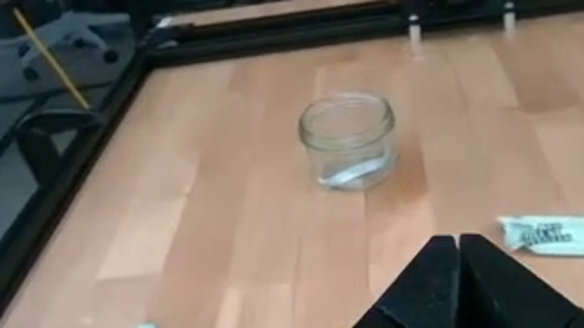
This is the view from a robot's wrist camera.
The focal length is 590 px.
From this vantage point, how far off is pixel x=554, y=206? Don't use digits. thirty-seven centimetres
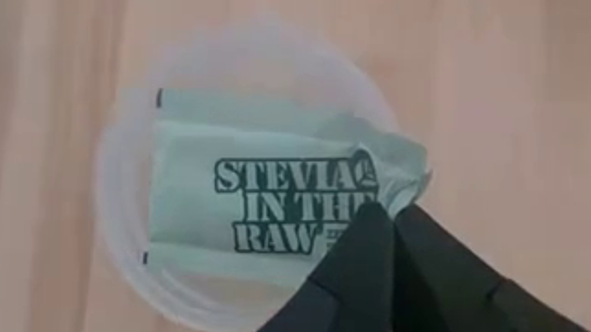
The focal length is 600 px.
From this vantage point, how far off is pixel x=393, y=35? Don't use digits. twenty-six centimetres
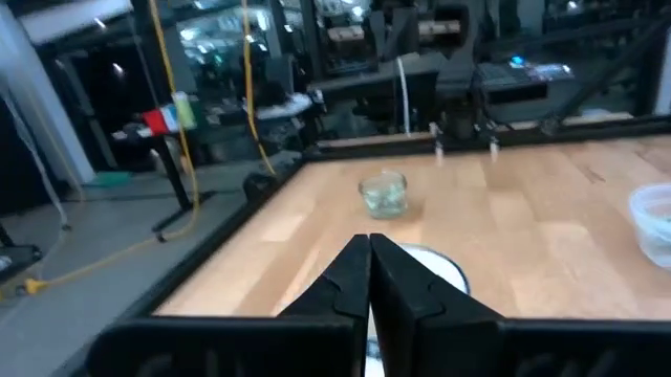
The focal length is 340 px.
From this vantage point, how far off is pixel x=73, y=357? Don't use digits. thirty-two centimetres
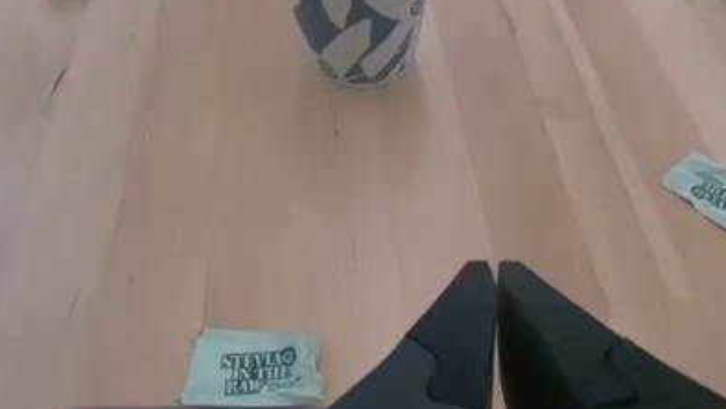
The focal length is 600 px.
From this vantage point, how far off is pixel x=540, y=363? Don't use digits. eight centimetres
